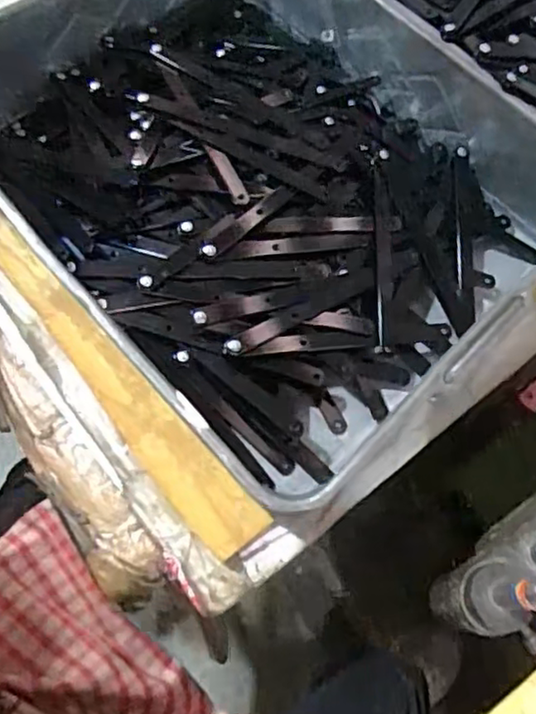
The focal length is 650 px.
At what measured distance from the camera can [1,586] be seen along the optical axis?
1.874 feet

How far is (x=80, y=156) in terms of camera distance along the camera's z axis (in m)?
0.635

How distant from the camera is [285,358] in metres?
0.563

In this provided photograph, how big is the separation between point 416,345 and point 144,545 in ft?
0.965

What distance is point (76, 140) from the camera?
644 millimetres

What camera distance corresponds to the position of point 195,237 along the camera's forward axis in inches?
23.02

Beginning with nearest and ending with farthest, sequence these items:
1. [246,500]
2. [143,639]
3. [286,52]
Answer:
[246,500] → [143,639] → [286,52]

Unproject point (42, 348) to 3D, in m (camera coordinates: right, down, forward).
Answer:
(-0.204, -0.010, 0.609)

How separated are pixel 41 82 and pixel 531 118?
0.477 metres

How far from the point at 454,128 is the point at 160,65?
301 millimetres

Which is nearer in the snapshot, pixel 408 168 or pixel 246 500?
pixel 246 500

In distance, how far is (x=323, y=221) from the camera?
0.599m

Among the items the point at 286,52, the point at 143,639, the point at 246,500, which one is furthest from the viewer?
the point at 286,52

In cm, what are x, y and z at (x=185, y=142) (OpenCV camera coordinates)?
(-7.7, -20.3, 60.6)

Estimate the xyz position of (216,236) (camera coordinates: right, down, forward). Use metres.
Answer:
(-0.045, -0.108, 0.579)

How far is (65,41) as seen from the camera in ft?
2.076

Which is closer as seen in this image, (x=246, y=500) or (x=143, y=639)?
(x=246, y=500)

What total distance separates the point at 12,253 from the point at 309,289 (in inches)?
11.24

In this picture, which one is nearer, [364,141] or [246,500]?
[246,500]

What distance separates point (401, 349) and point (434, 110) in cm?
25.2

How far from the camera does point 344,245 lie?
599 millimetres

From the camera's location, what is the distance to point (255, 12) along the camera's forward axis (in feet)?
2.335

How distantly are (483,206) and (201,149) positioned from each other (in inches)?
11.40
